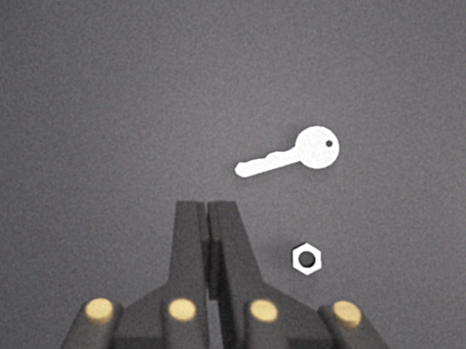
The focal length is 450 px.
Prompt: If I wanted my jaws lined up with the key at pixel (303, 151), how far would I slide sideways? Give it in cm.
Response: 5.8 cm to the right

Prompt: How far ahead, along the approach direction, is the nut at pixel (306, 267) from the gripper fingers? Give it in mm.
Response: About 75 mm

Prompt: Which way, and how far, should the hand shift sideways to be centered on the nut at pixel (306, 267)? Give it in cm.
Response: 5.8 cm to the right

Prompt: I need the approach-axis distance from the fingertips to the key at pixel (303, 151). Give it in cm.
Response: About 10.3 cm

